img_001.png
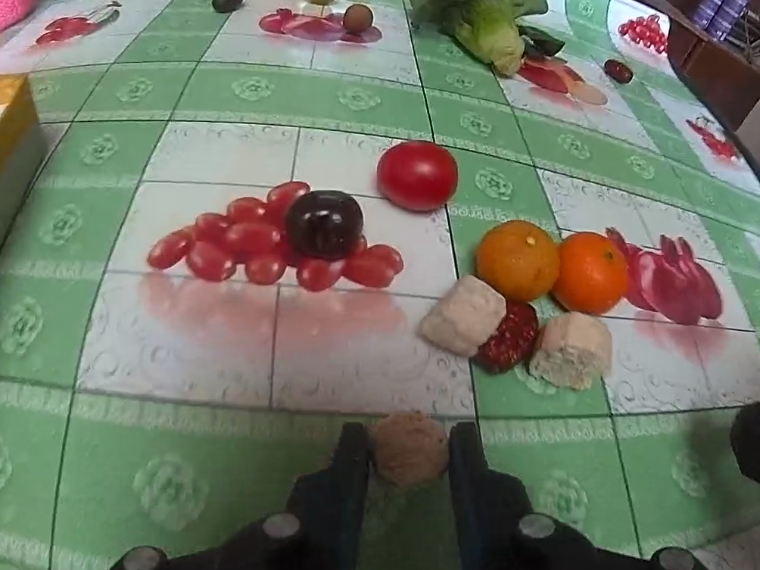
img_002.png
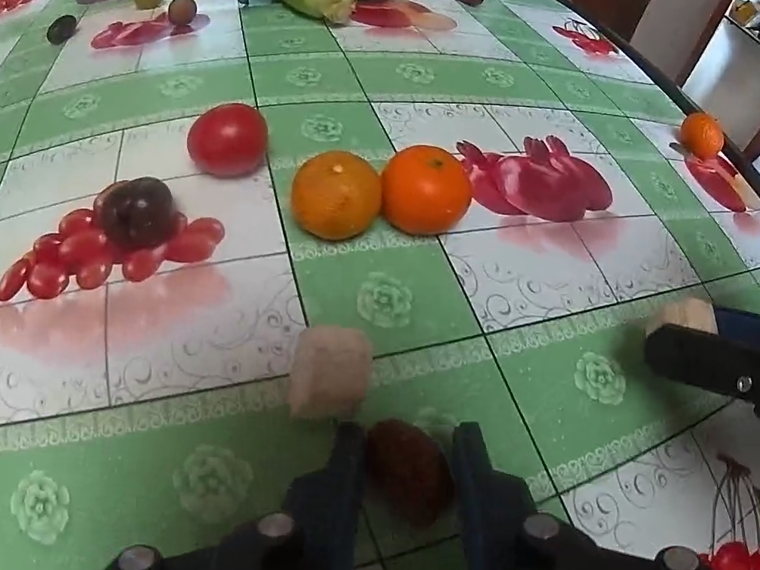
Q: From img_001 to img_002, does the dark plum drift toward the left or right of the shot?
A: Left
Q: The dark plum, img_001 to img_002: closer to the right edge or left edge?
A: Left edge
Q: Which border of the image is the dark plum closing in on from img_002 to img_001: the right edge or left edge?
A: Right edge
